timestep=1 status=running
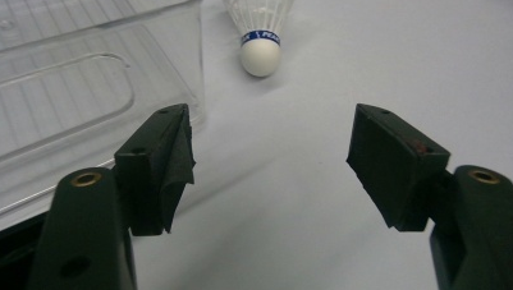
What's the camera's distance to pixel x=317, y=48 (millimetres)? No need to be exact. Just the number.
209
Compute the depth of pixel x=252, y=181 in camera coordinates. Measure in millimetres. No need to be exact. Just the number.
151
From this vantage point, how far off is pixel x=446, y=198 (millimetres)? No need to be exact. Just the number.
72
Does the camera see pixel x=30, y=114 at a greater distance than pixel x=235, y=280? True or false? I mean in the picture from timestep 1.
true
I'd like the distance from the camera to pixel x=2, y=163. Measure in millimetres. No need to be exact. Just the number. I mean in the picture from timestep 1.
139
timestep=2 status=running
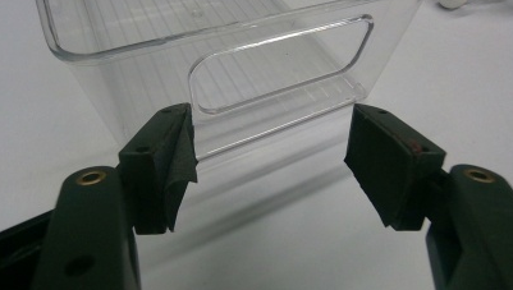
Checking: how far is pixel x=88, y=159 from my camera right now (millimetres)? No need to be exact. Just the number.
148
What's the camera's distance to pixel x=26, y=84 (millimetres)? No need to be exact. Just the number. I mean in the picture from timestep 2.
173
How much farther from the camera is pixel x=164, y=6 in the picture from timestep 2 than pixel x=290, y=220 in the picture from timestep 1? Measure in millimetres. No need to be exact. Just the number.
81
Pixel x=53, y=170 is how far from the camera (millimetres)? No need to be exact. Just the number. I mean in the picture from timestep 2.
143
